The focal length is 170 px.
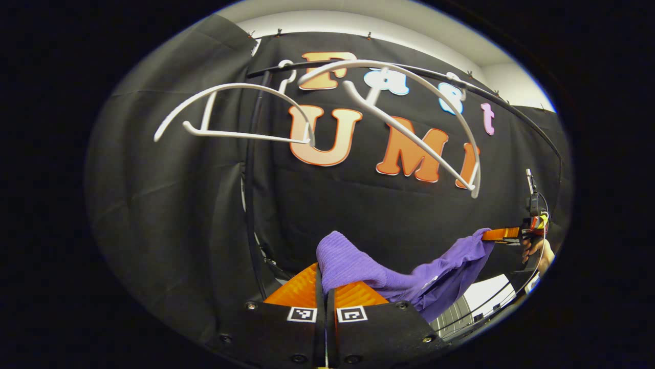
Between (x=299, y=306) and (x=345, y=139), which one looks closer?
(x=299, y=306)

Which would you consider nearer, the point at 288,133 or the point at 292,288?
the point at 292,288

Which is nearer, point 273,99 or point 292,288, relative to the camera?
point 292,288

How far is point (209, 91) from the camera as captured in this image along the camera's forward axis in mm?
113

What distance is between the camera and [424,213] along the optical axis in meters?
0.765

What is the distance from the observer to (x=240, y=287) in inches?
26.44

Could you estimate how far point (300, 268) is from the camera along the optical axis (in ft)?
3.242

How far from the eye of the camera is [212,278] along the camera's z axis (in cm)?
49.4

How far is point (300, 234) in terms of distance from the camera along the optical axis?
0.899 meters

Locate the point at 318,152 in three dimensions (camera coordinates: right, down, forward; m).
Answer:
(-0.040, -0.180, 0.733)

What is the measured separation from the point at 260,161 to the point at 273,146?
4.21 inches

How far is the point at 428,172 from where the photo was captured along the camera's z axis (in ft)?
2.308

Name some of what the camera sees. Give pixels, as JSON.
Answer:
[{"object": "white hanger", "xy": [426, 147]}, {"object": "rail", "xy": [513, 109]}, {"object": "purple garment", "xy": [408, 287]}]

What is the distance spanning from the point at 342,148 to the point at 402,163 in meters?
0.298

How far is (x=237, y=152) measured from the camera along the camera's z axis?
2.335 feet

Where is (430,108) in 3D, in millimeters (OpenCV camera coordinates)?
(521, -448, 614)

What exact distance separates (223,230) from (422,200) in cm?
100.7

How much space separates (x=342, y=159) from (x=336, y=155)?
0.097 ft
